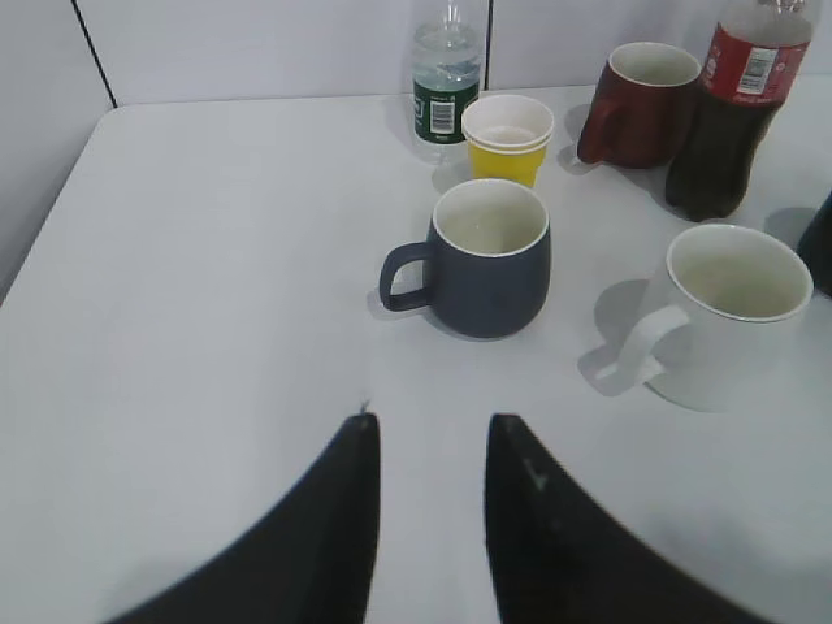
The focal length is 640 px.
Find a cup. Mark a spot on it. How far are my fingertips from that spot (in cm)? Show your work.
Where the fingertips would meet: at (430, 479), depth ≈ 12.0 cm
Cup: at (472, 291), depth ≈ 41.1 cm
Ahead = object depth - fingertip depth = 41.1 - 12.0 = 29.1 cm
Right of the fingertips ≈ 3.4 cm
Down from the fingertips ≈ -3.5 cm
Total distance = sqrt(ahead^2 + right^2 + down^2) = sqrt(29.1^2 + 3.4^2 + (-3.5)^2) = 29.5 cm
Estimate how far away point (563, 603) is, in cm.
6.4
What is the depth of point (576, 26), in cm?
64.5
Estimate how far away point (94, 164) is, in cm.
60.6
